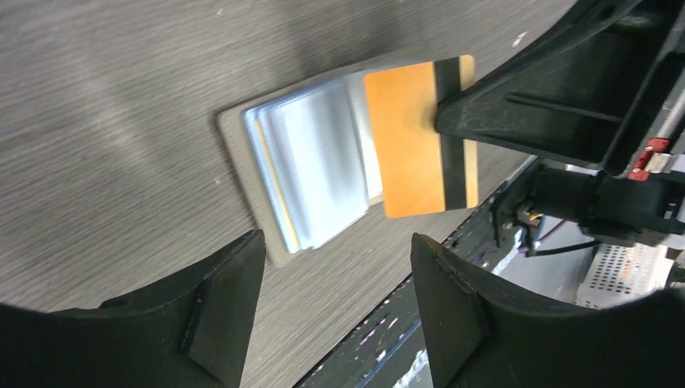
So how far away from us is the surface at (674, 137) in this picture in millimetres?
144 mm
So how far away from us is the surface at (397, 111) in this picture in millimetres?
180 mm
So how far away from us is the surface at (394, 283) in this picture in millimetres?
323 mm
